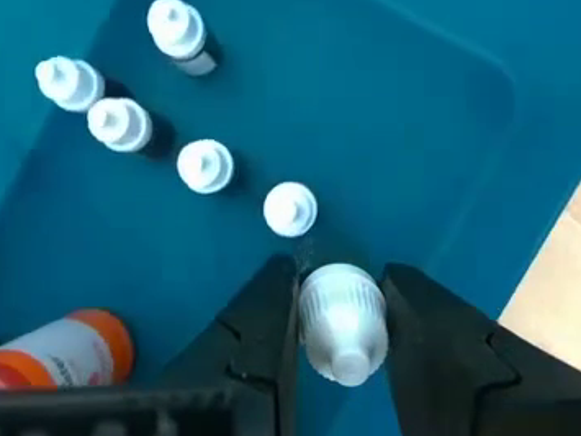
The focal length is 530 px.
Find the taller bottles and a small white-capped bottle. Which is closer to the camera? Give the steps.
Taller bottles: at (15, 354), depth ≈ 15.7 cm
Small white-capped bottle: at (341, 320), depth ≈ 8.9 cm
Depths: 8.9 < 15.7
Closer: small white-capped bottle
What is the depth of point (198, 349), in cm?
6.6
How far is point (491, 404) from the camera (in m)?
0.062
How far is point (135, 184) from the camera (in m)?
0.215
